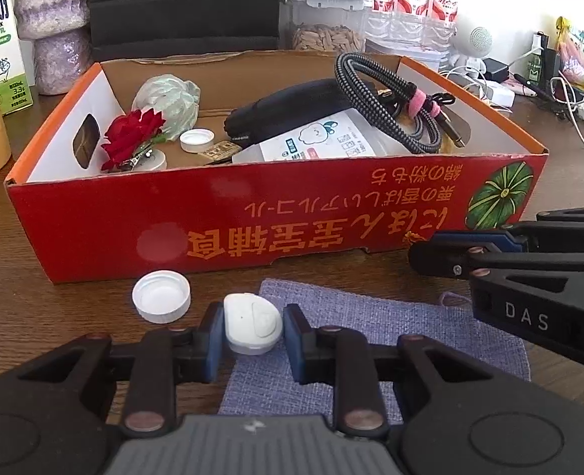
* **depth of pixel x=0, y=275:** 18cm
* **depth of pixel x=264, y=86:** 36cm
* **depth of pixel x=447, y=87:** 31cm
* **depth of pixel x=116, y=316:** 18cm
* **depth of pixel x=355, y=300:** 19cm
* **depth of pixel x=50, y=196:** 14cm
